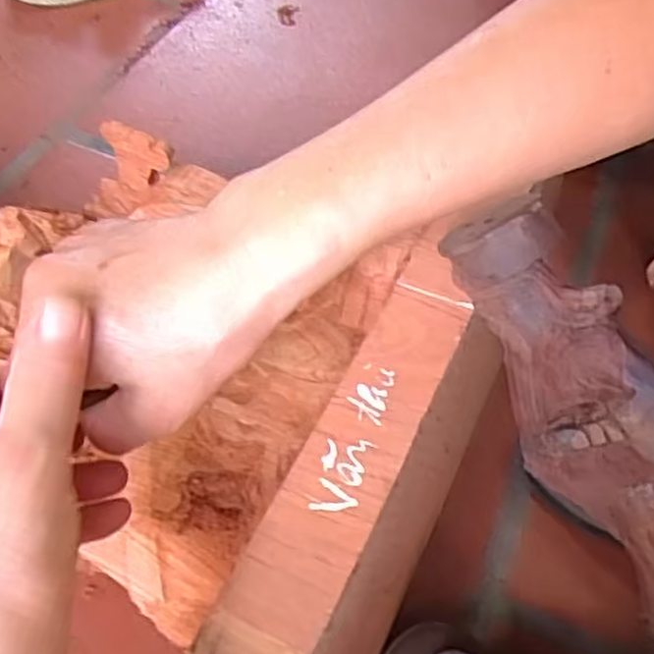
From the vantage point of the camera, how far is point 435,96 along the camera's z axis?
0.824ft

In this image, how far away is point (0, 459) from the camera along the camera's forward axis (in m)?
0.21

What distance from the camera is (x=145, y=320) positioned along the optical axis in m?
0.25

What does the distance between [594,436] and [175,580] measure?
0.21m

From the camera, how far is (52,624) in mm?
197

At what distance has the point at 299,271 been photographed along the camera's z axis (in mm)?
247

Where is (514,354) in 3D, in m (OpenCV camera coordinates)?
(0.083, 0.012, 0.324)

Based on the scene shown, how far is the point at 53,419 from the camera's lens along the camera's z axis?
0.719 feet

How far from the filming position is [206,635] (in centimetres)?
24.9

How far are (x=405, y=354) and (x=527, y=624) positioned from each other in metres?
0.26

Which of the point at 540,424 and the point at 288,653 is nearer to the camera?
the point at 288,653

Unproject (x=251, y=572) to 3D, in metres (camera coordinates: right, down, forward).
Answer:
(-0.026, 0.086, 0.262)

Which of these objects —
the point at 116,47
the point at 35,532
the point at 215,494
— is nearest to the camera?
the point at 35,532

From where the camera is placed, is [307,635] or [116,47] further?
[116,47]

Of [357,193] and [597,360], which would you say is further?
[597,360]

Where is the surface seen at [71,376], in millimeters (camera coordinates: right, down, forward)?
(-79, 15, 230)

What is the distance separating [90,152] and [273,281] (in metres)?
0.52

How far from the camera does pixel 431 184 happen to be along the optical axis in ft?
0.81

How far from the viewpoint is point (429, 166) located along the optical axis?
24.7 cm

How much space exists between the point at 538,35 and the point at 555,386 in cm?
14.0

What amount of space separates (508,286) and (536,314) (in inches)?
0.72

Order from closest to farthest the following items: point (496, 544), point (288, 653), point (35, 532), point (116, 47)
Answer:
1. point (35, 532)
2. point (288, 653)
3. point (496, 544)
4. point (116, 47)

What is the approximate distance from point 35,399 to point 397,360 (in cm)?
14.9
